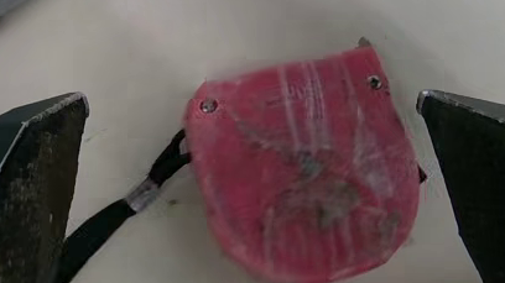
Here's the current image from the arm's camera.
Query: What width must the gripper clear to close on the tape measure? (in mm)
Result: The tape measure is approximately 53 millimeters in width.
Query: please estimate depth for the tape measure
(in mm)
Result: The tape measure is at a depth of 118 millimeters.
